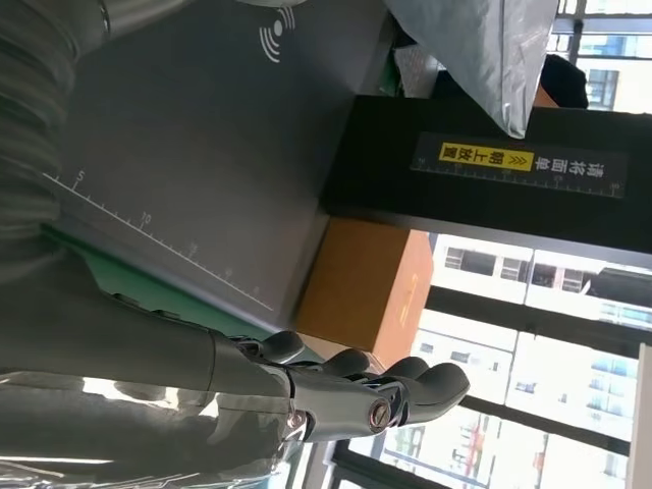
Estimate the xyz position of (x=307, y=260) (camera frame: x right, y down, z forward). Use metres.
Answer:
(-0.019, 0.017, 0.475)

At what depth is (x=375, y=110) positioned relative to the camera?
49.4cm

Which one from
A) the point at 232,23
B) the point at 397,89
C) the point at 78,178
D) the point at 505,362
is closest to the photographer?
the point at 78,178

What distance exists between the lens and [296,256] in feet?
1.479

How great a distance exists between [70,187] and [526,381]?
3.032 m

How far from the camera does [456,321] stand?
10.115ft

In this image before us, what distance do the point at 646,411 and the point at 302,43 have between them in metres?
2.696

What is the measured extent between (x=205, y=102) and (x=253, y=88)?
0.055 meters

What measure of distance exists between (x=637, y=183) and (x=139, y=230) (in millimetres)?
406

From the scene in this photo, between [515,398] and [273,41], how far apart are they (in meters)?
2.927

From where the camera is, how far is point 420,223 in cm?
44.8

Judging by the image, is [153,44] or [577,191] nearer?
[153,44]

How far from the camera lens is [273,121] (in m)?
0.372

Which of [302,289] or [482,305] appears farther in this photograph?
[482,305]

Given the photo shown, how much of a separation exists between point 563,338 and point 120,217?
3064 mm

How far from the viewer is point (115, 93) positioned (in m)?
0.240

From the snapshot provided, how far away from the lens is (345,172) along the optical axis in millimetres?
477

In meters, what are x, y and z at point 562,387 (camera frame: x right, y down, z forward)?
(1.492, 0.901, 2.647)

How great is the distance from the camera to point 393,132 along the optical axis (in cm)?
47.6

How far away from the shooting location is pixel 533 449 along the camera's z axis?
256.8 cm

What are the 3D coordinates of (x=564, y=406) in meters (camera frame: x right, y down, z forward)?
(1.478, 1.005, 2.596)

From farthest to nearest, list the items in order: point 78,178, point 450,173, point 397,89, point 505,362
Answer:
point 505,362 → point 397,89 → point 450,173 → point 78,178
